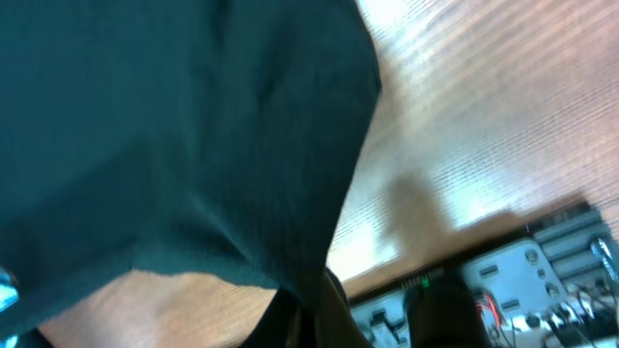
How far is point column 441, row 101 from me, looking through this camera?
27 centimeters or so.

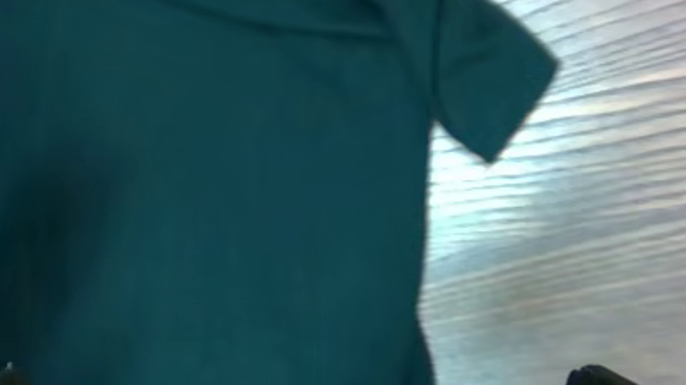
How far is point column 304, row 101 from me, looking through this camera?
35 centimeters or so.

